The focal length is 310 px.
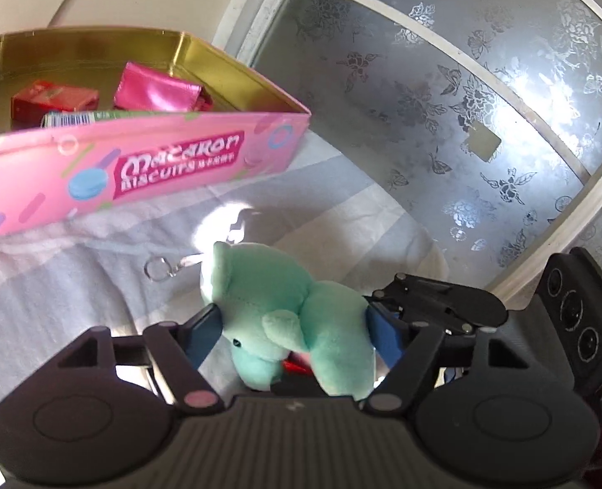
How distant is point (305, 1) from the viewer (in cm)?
44.5

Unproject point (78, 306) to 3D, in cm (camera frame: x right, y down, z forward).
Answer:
(-11.7, 3.3, 13.3)

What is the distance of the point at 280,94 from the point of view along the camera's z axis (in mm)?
297

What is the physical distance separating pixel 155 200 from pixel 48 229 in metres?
0.083

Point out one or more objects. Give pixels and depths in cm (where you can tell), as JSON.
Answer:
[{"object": "plush", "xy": [292, 315]}, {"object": "tin", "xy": [141, 160], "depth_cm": 18.0}]

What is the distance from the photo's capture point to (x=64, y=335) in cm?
12.0

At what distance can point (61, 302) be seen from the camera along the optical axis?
12.8 centimetres

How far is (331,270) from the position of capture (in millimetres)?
250

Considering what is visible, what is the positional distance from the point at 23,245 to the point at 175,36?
38.0 centimetres

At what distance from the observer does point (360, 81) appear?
47.3 centimetres

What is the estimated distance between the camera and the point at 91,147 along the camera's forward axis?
0.143 meters

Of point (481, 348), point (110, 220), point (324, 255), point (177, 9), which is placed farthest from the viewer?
point (177, 9)

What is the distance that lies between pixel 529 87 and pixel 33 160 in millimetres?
585

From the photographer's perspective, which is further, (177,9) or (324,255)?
(177,9)

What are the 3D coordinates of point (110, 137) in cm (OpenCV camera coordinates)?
(-11.0, -6.1, 15.0)

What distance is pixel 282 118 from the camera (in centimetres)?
25.8

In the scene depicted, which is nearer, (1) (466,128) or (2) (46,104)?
(2) (46,104)
